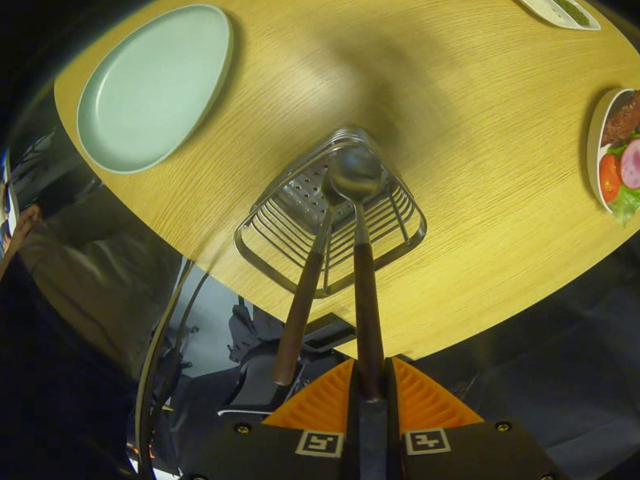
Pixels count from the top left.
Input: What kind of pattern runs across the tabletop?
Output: Fine wood grain
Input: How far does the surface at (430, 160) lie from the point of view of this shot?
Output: Roughly 0.205 m.
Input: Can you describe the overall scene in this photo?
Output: A wide-angle view looks down on a light wooden table with a metal wire basket, a pale green plate and a dish of colourful food at the right edge. A gripper with orange fingers reaches in from the bottom, by two utensils with dark brown handles. The floor and some dark items can be seen beyond the table's edge.
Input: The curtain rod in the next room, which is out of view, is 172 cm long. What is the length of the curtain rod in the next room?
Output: 172 cm
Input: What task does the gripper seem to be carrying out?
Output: Handling a utensil at the wire basket
